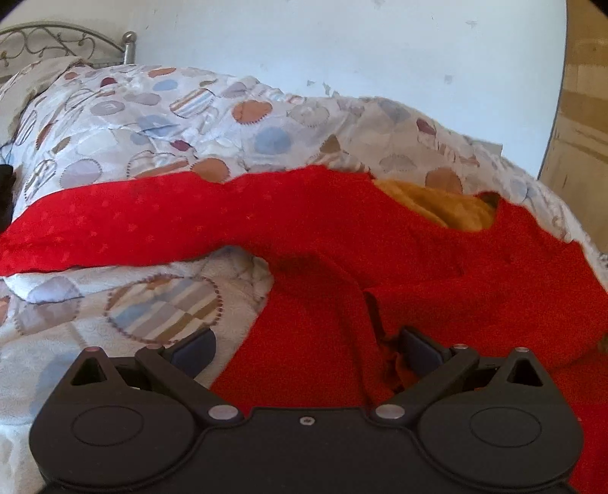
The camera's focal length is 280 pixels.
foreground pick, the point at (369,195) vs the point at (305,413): point at (305,413)
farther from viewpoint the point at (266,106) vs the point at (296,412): point at (266,106)
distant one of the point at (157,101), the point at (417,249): point at (157,101)
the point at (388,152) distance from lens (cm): 37.4
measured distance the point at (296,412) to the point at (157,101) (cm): 51.7
